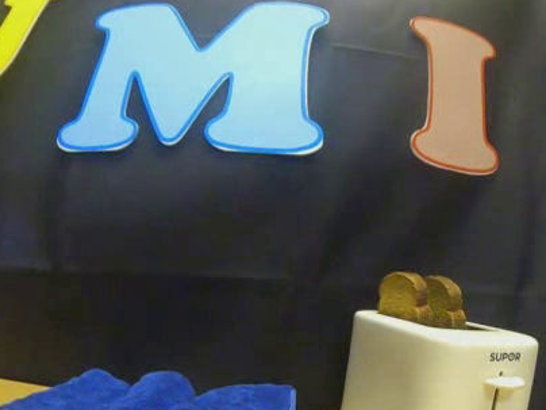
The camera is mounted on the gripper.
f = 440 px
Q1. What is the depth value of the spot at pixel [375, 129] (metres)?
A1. Its depth is about 0.573 m.

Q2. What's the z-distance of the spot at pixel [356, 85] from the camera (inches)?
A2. About 23.0 in from the camera.

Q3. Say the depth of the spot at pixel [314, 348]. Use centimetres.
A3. Maybe 52.3 cm.

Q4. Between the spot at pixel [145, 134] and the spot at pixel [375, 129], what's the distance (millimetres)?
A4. The distance is about 303 mm.

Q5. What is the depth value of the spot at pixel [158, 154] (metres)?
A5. It's roughly 0.553 m from the lens.

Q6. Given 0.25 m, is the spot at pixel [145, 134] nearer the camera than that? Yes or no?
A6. no

